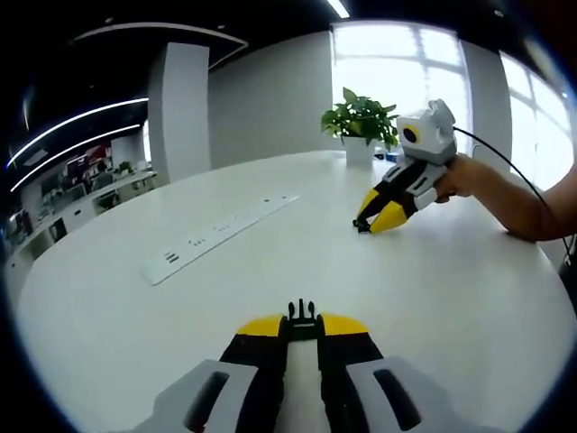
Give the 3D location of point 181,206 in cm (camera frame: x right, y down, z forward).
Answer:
(-24.8, -4.4, 35.8)

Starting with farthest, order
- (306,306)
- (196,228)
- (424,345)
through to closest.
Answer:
1. (196,228)
2. (306,306)
3. (424,345)

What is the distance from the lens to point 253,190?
1.373 feet

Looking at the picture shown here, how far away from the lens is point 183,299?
137 millimetres

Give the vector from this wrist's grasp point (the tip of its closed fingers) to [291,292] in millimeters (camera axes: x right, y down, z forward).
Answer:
(-1, 3, 25)

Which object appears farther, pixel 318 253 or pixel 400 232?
pixel 400 232

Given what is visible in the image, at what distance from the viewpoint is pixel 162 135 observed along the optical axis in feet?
5.27

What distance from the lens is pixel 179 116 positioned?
1.71 m

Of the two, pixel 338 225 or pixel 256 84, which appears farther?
pixel 256 84

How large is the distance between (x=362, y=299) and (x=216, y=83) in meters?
3.88

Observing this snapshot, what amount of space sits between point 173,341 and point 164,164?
7.684 feet

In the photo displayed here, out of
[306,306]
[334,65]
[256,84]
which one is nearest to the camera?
[306,306]

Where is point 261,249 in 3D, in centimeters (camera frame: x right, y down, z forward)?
(-3.8, 2.5, 20.7)

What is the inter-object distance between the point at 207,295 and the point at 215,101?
12.277 feet

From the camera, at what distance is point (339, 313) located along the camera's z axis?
127 mm

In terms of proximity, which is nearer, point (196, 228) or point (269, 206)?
point (196, 228)

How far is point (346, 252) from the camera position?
0.646ft

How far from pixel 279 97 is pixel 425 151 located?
267.2 cm

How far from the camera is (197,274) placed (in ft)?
0.55

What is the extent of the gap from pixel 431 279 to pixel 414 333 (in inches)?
2.75

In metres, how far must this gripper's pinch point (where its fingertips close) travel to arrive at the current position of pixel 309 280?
0.04

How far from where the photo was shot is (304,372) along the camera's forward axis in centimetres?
8.7

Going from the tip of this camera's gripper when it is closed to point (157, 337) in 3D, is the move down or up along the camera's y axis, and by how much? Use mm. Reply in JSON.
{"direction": "down", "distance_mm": 34}

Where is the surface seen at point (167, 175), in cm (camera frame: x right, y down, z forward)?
(-150.1, -59.1, 179.3)

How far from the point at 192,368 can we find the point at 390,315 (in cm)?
14.3

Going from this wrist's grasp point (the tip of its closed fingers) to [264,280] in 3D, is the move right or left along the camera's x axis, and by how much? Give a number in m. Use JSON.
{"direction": "left", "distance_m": 0.026}

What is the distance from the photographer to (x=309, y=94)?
2028 millimetres
